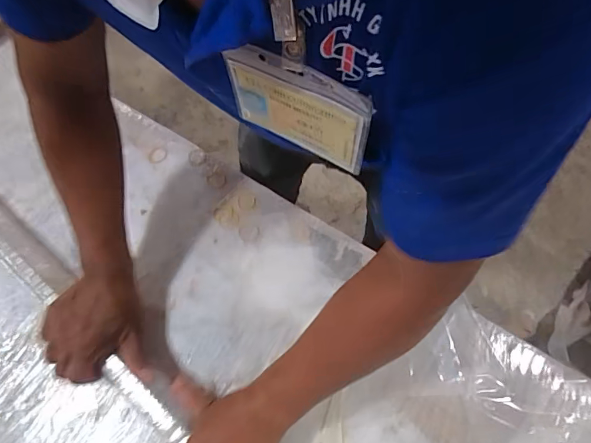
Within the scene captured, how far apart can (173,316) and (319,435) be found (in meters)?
0.238

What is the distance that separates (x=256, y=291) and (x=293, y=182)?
0.432 metres

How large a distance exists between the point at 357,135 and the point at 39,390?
532mm

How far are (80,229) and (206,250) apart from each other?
16.3 centimetres

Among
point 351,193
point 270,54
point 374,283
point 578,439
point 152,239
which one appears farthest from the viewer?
point 351,193

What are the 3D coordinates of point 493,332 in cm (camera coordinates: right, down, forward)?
(26.1, 14.6, 56.5)

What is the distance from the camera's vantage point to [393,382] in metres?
0.539

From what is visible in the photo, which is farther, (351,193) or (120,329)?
(351,193)

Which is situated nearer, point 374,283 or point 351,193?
point 374,283

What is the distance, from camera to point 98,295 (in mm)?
519

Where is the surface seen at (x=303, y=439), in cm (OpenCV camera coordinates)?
(0.9, 25.9, 51.2)

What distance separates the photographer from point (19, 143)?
2.263ft

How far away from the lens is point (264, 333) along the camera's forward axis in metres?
0.562

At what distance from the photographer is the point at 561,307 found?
129.0 cm

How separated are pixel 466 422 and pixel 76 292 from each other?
0.492 m

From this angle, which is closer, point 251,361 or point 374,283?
point 374,283

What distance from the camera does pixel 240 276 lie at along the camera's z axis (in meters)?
0.594

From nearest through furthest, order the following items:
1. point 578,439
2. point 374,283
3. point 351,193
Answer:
point 374,283 → point 578,439 → point 351,193

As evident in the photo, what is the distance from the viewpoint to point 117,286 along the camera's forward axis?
53.2 centimetres

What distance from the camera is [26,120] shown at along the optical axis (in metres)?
0.708

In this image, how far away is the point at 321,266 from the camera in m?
0.598

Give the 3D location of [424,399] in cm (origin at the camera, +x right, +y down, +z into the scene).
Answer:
(15.9, 21.9, 52.8)

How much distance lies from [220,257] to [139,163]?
20.4 centimetres
